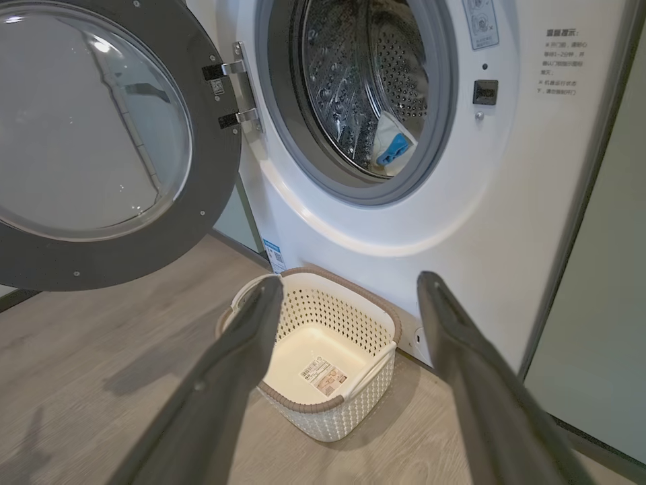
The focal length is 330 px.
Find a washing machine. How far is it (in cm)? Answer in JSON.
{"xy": [460, 221], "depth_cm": 37.2}
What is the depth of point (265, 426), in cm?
53.3
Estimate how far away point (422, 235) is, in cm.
43.4
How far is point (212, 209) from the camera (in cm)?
55.3
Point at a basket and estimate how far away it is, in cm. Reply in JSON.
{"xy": [339, 422], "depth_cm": 43.3}
